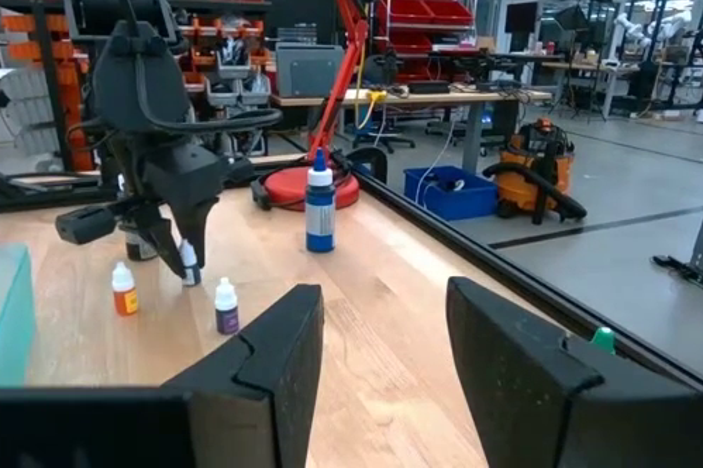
Operator: how far to the small bottle near (121, 276) from the fingertips
Robot: Around 35.7 cm to the small bottle near (121, 276).
